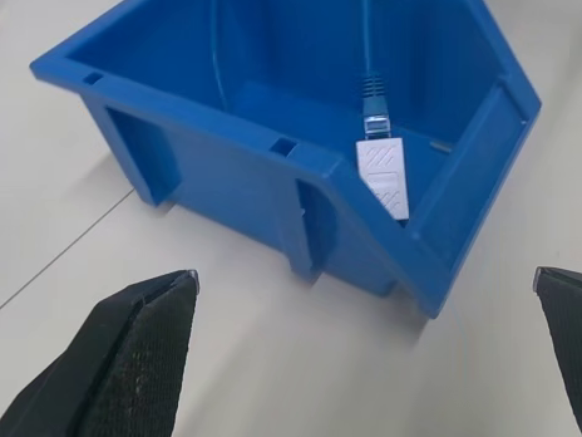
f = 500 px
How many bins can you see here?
One
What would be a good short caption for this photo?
Cable and connector in a blue bin
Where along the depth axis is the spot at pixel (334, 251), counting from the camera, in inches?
7.6
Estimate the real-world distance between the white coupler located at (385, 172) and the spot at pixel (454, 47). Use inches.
2.5
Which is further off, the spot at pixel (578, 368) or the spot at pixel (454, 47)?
spot at pixel (454, 47)
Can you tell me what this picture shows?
A blue plastic bin sits on a pale surface with a blue cable plugged into a small white connector inside it, while dark gripper fingers show at the lower edges.
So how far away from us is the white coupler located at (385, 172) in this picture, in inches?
7.9
